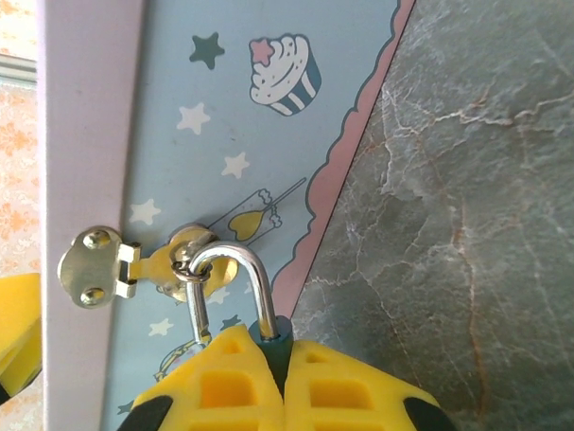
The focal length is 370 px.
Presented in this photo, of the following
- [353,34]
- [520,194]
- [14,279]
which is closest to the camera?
[520,194]

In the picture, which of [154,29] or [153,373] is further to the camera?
[153,373]

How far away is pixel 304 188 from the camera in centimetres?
10.8

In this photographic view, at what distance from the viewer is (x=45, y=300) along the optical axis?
0.092m

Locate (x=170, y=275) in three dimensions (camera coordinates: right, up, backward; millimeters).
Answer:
(-31, -16, -98)

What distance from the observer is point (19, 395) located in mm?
563

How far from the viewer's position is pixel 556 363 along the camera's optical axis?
0.060m

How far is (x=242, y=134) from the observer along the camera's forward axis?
0.091 m

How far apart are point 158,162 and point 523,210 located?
0.076 meters

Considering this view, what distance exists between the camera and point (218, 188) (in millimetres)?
96

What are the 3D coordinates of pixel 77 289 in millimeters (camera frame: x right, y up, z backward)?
(-51, -18, -90)

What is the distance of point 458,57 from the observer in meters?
0.077

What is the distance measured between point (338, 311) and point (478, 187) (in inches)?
2.17

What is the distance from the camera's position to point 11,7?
0.516 meters

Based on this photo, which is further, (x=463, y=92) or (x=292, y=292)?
(x=292, y=292)

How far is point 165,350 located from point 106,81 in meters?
0.085

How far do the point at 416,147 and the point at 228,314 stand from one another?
0.076 metres
